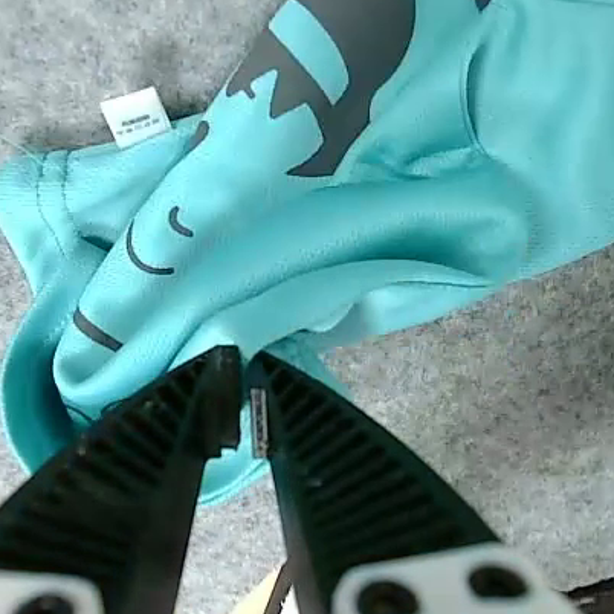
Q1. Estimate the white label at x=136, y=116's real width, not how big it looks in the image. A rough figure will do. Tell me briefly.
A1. Approximately 15 millimetres.

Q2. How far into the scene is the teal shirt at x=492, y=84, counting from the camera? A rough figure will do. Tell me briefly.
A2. 167 millimetres.

